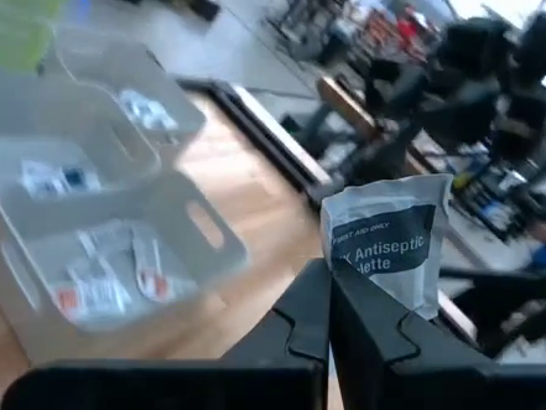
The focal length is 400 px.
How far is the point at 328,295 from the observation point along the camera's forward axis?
8.1cm

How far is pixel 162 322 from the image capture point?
1.268ft

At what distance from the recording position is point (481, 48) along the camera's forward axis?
383 mm

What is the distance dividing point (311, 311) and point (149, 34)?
11.212 ft

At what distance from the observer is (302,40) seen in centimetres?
471.8

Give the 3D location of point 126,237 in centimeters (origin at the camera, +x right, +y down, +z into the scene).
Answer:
(-15.3, 3.4, 42.5)

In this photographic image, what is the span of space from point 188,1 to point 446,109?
14.278 feet

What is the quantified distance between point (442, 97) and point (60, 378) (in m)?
0.442

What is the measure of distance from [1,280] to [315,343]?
31.4 cm

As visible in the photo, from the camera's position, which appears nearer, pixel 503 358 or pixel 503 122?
pixel 503 122

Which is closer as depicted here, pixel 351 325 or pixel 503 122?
pixel 351 325

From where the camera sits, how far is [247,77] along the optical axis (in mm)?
3712

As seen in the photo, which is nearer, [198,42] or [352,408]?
[352,408]

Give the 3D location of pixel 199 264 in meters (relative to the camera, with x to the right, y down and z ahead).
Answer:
(-0.079, 0.065, 0.439)

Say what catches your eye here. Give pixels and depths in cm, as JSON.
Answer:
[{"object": "small white antiseptic packet", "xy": [386, 239], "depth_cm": 11.1}]

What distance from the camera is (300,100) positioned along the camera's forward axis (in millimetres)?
4134

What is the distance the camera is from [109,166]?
470 millimetres

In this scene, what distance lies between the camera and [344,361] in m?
0.080
